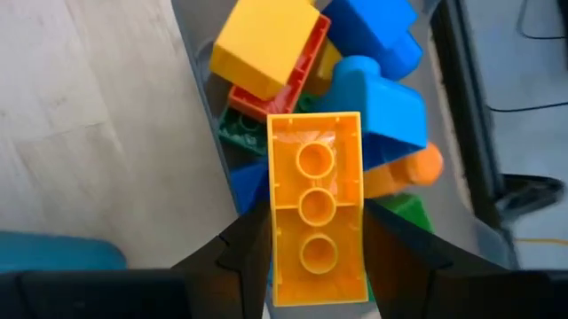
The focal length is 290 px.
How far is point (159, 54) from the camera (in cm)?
17.3
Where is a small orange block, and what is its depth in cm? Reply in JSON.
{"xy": [257, 107], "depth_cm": 14.8}
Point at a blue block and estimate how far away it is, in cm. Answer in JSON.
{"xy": [371, 22], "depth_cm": 14.3}
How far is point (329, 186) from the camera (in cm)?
10.1
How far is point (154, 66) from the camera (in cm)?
17.3
